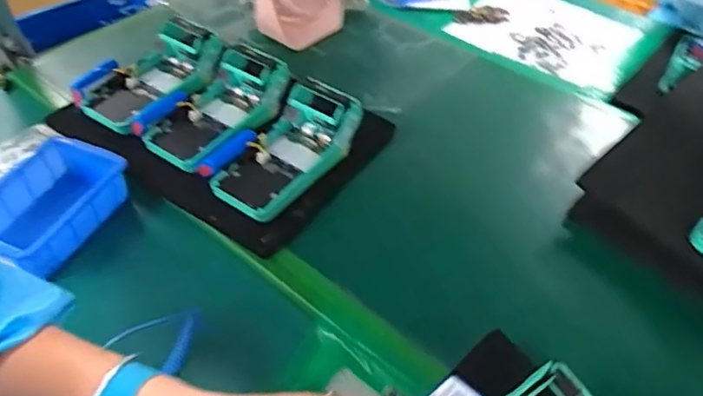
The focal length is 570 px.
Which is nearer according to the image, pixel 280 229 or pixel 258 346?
pixel 258 346

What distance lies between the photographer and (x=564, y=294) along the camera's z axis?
58.3cm

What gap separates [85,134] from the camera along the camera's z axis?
2.061ft

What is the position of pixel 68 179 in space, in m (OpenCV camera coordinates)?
(-0.292, -0.019, 0.591)

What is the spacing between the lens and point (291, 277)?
535 millimetres

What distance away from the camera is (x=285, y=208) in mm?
567

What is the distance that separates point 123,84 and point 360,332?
0.399 meters

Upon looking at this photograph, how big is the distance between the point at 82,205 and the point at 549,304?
466 millimetres

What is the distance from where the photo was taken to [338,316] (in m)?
0.513

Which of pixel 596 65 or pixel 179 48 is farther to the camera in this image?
pixel 596 65

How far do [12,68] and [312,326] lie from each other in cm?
51.8

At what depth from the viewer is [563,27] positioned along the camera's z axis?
91.6cm

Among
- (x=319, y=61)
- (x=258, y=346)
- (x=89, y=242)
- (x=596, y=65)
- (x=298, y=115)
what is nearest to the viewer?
(x=258, y=346)

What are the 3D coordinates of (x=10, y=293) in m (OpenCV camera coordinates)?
(-0.210, 0.059, 0.353)

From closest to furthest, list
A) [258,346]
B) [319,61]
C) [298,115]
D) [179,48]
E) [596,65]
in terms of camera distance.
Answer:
[258,346] → [298,115] → [179,48] → [319,61] → [596,65]

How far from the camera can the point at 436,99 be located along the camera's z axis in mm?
751

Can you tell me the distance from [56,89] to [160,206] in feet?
0.938

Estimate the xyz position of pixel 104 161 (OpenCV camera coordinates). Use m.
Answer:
(-0.251, -0.037, 0.581)

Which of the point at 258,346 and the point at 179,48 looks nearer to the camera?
the point at 258,346

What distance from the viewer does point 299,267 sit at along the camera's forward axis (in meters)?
0.543

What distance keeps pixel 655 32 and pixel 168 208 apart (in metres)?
0.769

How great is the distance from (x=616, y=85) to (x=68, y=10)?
0.963m

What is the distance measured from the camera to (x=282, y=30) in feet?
2.620
